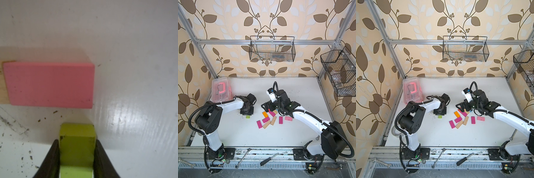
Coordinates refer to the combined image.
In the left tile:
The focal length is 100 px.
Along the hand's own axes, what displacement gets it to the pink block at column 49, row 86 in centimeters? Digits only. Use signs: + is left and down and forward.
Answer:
[1.9, -5.9, -0.2]
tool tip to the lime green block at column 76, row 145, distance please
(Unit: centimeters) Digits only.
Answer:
2.0
